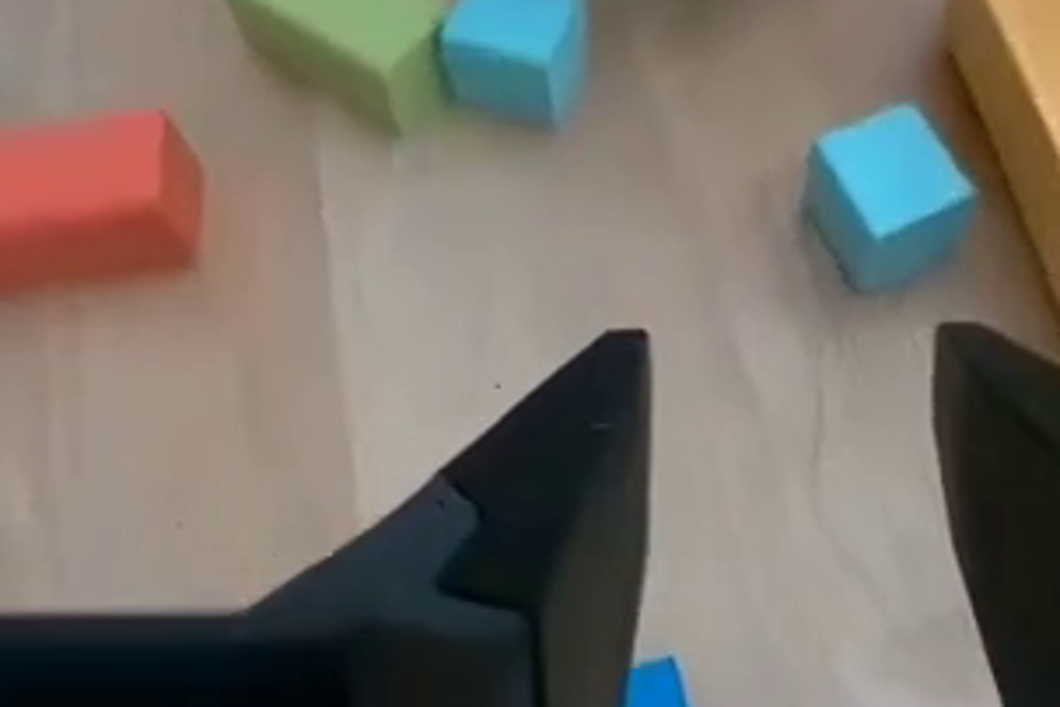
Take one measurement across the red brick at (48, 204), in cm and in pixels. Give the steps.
True size ~ 3.9 cm
Opposite edges: (39, 124), (58, 284)
Size in pixels = sqrt((58 - 39)**2 + (284 - 124)**2) = 161 px
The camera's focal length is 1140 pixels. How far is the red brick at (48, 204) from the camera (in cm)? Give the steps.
Depth = focal length * true size / size in pixels = 1140 * 3.9 / 161 = 27.6 cm
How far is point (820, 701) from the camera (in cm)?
23.6
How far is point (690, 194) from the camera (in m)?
0.303
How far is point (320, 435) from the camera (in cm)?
26.5
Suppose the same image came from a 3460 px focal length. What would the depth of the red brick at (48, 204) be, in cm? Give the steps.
Depth = focal length * true size / size in pixels = 3460 * 3.9 / 161 = 83.8 cm
